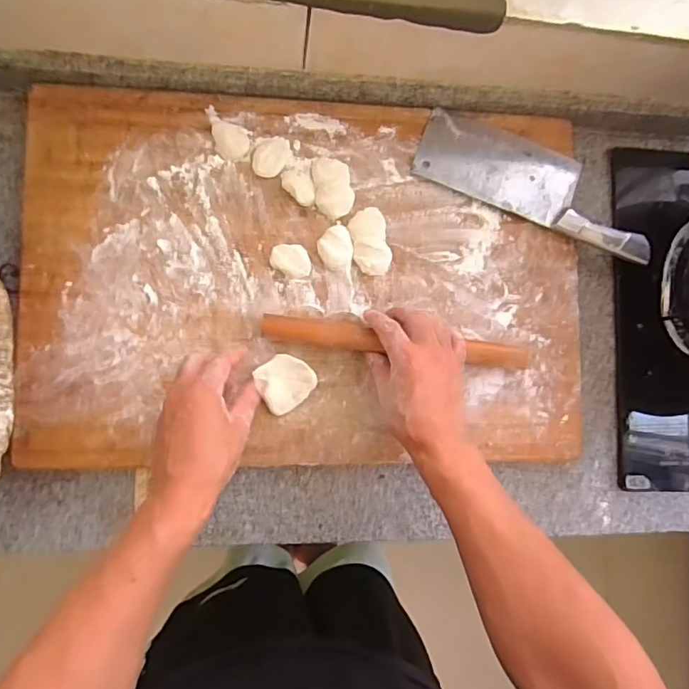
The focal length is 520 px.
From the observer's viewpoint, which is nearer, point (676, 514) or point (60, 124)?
point (60, 124)

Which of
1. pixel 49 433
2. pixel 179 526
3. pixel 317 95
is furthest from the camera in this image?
pixel 317 95

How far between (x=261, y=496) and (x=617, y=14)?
1.921 ft

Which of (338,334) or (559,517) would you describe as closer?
(338,334)

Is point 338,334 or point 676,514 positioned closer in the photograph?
point 338,334

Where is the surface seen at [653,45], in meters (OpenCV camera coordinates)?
(0.306, -0.296, 0.515)

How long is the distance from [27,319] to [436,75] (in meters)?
0.493

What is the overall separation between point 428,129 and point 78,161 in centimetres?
37.4

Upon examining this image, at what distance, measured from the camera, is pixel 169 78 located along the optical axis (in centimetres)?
54.3

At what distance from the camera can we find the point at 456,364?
50.6cm

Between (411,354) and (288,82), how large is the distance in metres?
0.322

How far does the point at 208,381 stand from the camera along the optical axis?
44.6cm

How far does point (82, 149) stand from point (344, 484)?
0.445 metres

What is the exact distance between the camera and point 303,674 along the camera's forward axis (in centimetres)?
48.3

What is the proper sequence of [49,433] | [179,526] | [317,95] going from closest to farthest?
[179,526] < [49,433] < [317,95]

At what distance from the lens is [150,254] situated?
0.532 m

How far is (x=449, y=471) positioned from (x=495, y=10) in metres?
0.411

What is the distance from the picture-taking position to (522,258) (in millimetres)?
583

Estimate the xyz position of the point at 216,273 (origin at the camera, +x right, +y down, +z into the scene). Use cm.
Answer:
(-13.4, -7.4, 54.0)

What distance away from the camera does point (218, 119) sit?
549 millimetres

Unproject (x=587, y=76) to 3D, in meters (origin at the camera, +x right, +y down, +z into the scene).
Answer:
(0.270, -0.297, 0.576)

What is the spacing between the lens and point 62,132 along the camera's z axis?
1.750 ft

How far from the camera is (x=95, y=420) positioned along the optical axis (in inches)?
20.21
